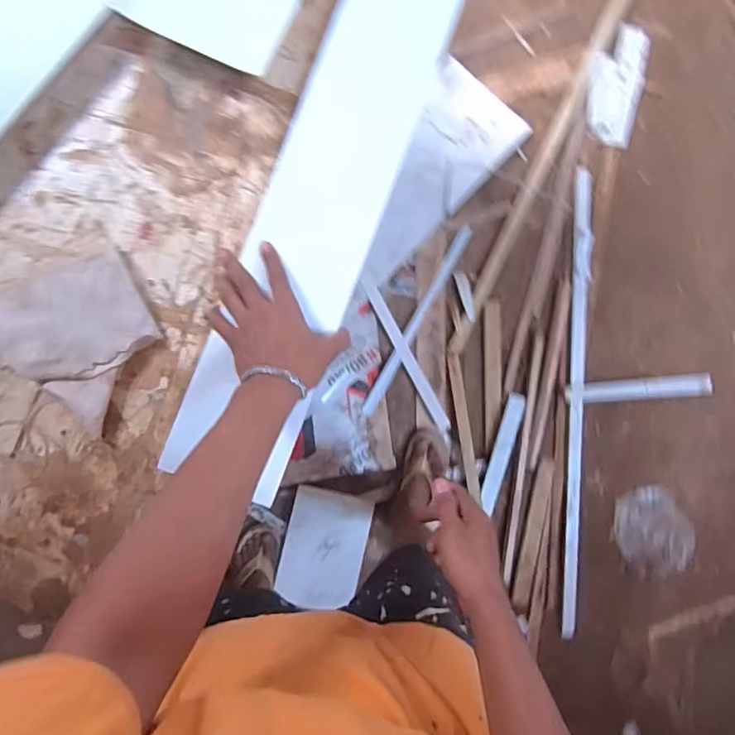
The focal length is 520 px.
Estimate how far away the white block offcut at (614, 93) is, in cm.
146.4
